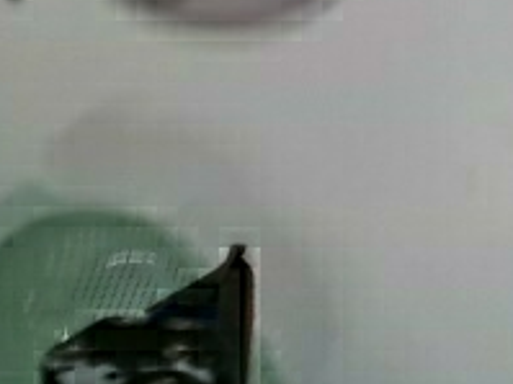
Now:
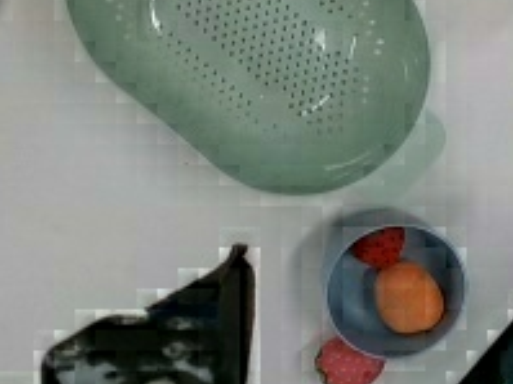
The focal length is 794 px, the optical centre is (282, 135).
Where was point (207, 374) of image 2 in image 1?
on the gripper
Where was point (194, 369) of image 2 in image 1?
on the gripper
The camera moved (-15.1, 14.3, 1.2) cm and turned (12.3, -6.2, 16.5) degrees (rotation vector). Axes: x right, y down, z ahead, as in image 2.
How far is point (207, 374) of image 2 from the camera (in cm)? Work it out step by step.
Match in image 1: it moves with the camera, so can't triangulate
Depth ≈ 10.7 cm
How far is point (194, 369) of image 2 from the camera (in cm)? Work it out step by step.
Match in image 1: it moves with the camera, so can't triangulate
Depth ≈ 10.7 cm
